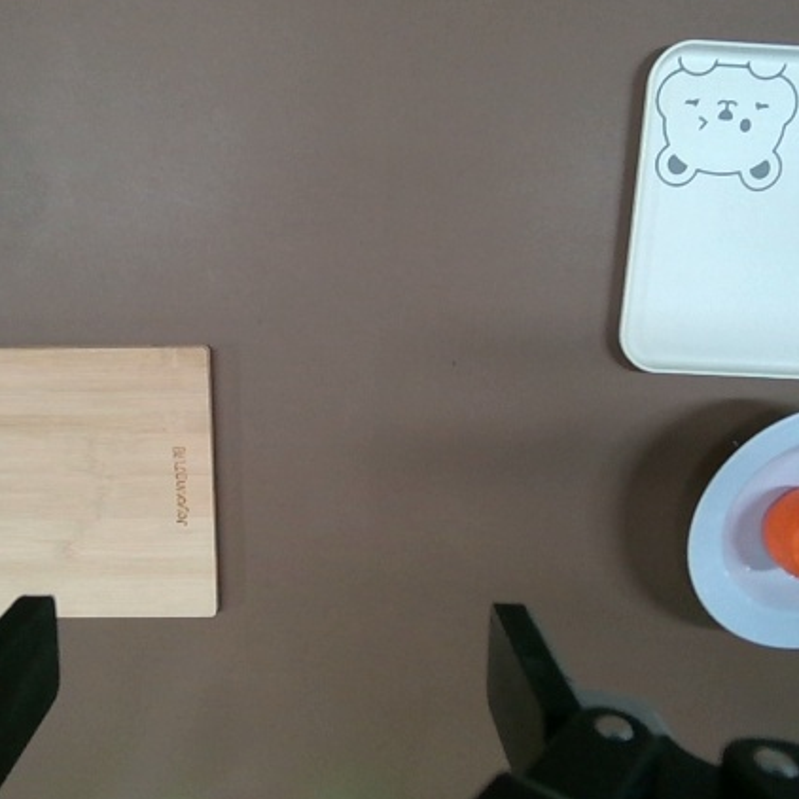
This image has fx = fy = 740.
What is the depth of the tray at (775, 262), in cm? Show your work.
True size: about 26.8 cm
Edges: (768, 374), (782, 45)
Size in pixels = sqrt((782 - 768)^2 + (374 - 45)^2) = 329 px
Distance from the camera = focal length * true size / size in pixels = 740 * 26.8 / 329 = 60.3 cm
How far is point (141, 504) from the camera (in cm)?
62.4
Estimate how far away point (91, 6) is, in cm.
57.2
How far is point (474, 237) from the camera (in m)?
0.60
